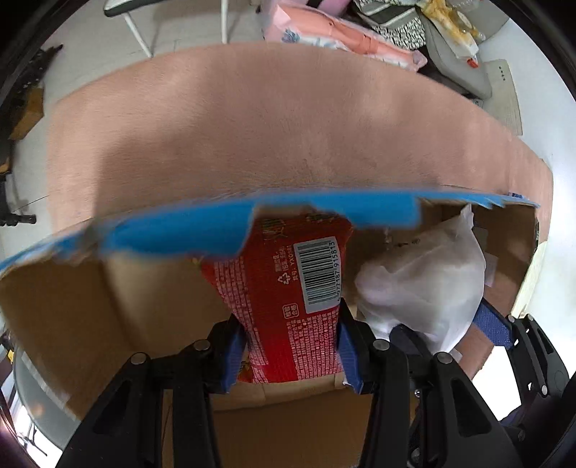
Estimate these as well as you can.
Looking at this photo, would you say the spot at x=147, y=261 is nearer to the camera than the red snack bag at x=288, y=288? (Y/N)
N
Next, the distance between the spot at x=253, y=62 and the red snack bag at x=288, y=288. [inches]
5.8 in
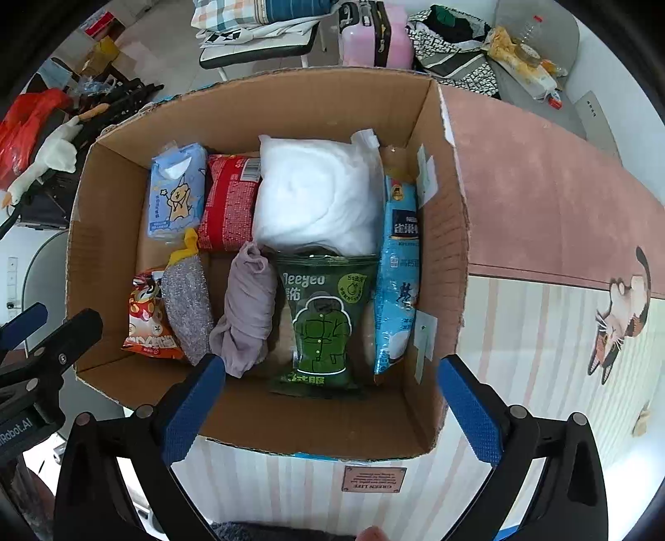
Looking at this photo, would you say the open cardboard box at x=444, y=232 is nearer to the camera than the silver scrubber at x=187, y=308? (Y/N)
Y
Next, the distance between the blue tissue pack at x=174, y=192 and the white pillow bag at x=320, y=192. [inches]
6.3 in
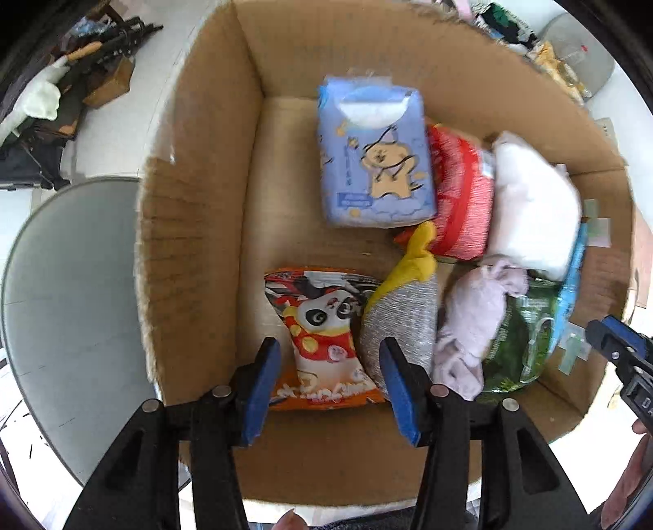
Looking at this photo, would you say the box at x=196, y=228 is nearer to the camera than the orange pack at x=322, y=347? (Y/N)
Y
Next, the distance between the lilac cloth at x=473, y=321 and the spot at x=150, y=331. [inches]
7.3 in
